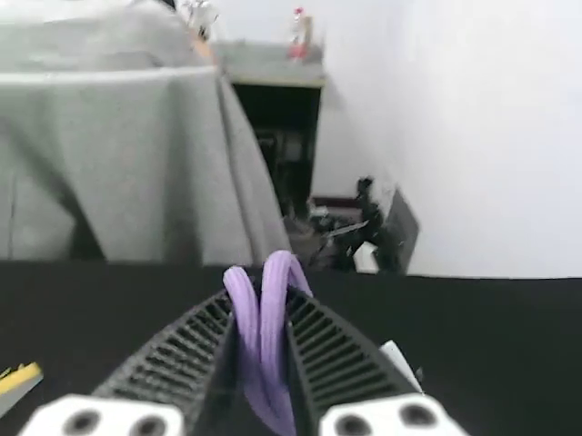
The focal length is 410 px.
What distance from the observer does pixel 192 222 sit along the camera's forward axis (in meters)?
0.836

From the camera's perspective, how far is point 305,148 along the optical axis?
2.016 meters

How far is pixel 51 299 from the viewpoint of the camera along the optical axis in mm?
550

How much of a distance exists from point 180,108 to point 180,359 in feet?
2.186

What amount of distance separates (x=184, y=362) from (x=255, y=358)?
2.4 centimetres

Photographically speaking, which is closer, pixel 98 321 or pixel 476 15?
pixel 98 321

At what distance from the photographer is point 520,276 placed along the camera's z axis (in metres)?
0.797

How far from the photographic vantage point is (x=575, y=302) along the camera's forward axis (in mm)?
568

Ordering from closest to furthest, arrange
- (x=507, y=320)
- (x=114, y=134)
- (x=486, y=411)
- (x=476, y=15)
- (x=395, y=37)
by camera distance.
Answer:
(x=486, y=411) → (x=507, y=320) → (x=114, y=134) → (x=476, y=15) → (x=395, y=37)

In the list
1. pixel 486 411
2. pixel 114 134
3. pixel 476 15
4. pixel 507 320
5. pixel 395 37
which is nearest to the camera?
pixel 486 411

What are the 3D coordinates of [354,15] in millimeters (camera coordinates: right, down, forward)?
(272, -788, 1639)

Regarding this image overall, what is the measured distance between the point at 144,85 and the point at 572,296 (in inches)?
28.24

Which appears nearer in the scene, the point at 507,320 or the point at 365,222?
the point at 507,320

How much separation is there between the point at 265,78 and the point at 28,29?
0.999m

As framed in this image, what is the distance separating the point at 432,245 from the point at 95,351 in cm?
97.3

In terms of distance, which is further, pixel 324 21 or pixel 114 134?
pixel 324 21

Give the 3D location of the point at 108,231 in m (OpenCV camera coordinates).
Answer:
(-0.317, 0.032, 0.735)

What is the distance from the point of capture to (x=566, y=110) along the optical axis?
0.707 m

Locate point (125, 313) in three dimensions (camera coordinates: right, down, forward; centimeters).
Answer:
(-20.7, 13.0, 53.1)

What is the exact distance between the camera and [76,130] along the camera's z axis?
26.07 inches

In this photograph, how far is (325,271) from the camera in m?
0.605

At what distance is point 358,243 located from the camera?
5.230ft

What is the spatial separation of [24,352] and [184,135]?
1.359 feet
